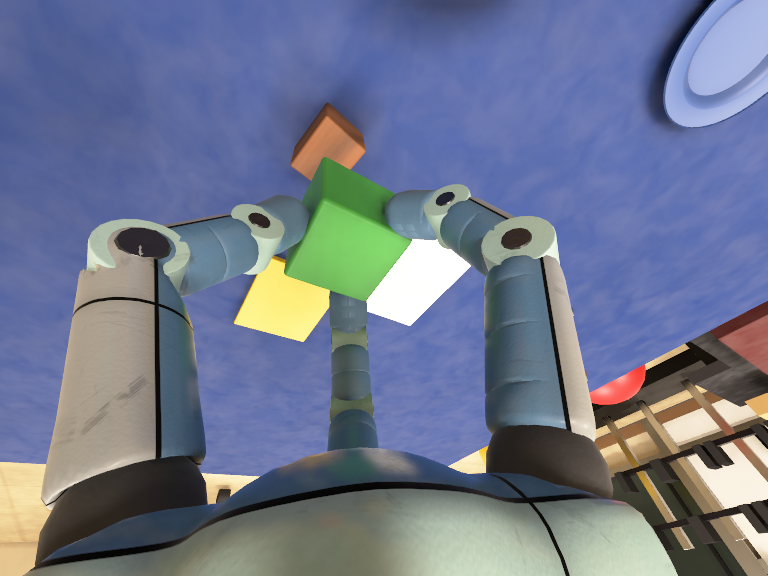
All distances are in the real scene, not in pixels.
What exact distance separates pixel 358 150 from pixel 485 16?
13.4 cm

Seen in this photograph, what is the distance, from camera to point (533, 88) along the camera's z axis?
0.269 metres

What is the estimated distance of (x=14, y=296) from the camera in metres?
0.358

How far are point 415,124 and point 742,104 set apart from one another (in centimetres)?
30.1

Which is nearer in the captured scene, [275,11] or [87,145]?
[275,11]

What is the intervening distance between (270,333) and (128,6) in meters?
0.353

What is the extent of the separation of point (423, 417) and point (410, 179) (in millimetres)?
575

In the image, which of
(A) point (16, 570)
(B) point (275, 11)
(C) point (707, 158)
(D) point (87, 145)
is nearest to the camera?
(B) point (275, 11)

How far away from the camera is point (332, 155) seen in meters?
0.250

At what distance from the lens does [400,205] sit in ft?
0.378

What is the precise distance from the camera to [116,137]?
10.22 inches

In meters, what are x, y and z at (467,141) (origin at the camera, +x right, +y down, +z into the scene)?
(0.079, -0.138, 0.294)

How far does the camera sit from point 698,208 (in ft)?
1.254

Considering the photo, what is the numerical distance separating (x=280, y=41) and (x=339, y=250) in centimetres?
20.5

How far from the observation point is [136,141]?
263 millimetres

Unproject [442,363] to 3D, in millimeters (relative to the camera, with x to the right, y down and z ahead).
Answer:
(106, 136, 563)

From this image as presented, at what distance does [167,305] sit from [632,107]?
39.5 centimetres

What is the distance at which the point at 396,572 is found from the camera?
0.073 feet

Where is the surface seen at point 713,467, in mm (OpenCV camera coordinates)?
(2209, 1203, 2093)

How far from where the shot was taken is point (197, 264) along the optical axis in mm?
76

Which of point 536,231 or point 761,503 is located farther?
point 761,503

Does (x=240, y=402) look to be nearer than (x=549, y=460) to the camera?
No

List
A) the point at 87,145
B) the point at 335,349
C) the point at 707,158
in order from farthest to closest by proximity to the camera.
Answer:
the point at 707,158 → the point at 87,145 → the point at 335,349
